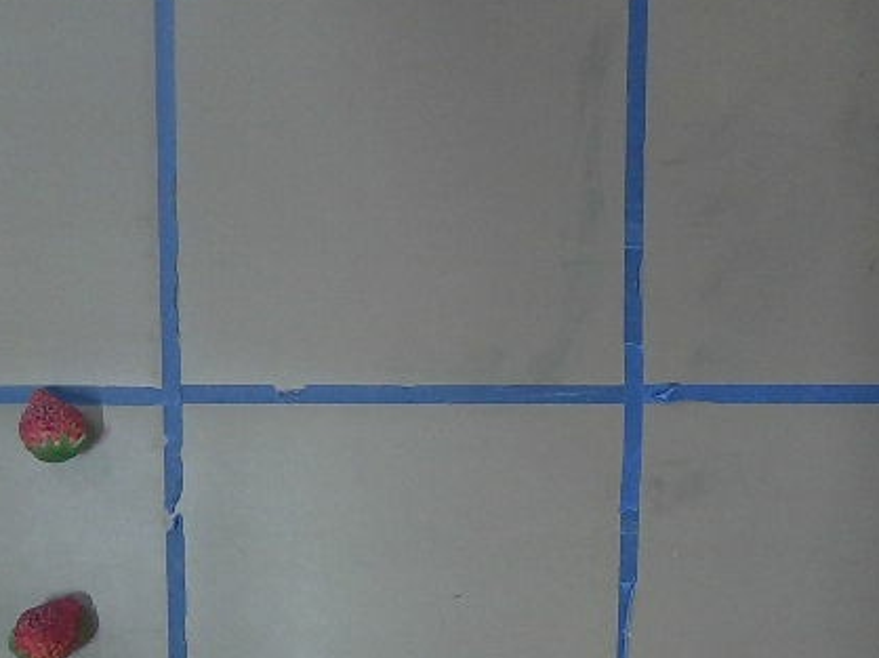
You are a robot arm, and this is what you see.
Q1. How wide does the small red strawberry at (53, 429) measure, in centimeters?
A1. 3.5 centimeters

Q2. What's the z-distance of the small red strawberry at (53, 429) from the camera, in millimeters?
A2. 495 millimeters

